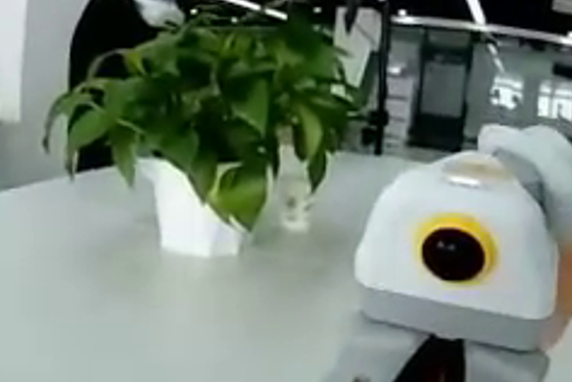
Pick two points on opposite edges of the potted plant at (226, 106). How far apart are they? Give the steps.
Actual size ≈ 28.8 cm
Edges: (150, 177), (314, 26)
Size in the image = √((314 - 150)² + (177 - 26)²) = 223 px
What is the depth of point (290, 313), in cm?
52.9
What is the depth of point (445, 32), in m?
5.66
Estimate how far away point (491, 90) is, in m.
5.65
